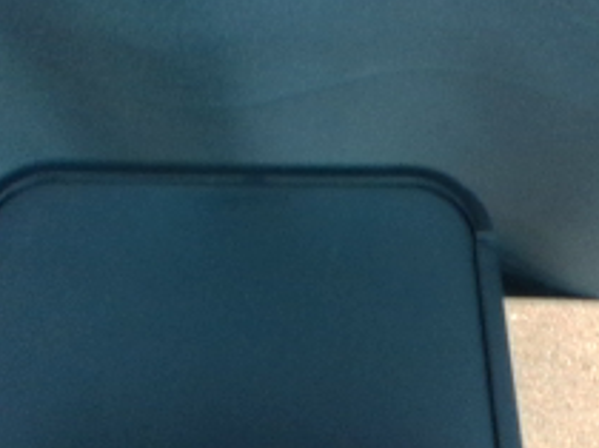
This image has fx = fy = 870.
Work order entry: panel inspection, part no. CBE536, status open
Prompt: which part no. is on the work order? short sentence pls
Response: The part number is CBE536.

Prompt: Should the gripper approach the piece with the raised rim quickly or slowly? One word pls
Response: Slowly

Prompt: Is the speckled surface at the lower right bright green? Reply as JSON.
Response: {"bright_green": false, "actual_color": "light tan"}

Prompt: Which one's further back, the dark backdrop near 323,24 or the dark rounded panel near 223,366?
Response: The dark backdrop.

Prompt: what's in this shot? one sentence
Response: A close, slightly blurry view of a dark blue panel with rounded corners and a raised rim, in front of a smooth blue-teal backdrop, with a bit of speckled tan surface at the lower right.

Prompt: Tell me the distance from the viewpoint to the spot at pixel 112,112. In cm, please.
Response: 36.7 cm.

